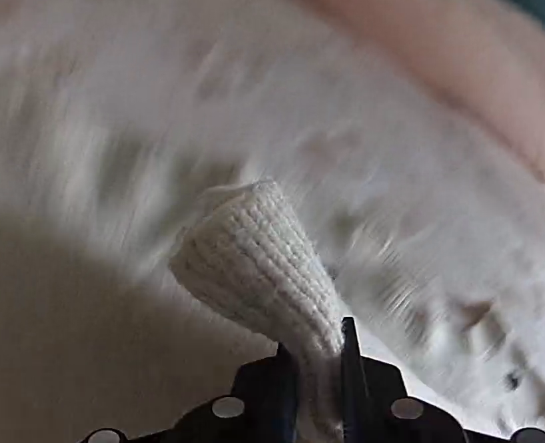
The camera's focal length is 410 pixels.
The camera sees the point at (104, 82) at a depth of 28.1 cm.
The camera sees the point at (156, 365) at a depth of 19.1 cm.
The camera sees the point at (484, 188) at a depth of 57.8 cm.
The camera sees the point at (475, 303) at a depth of 38.2 cm.
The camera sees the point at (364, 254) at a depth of 33.3 cm.
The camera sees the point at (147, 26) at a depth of 34.5 cm.
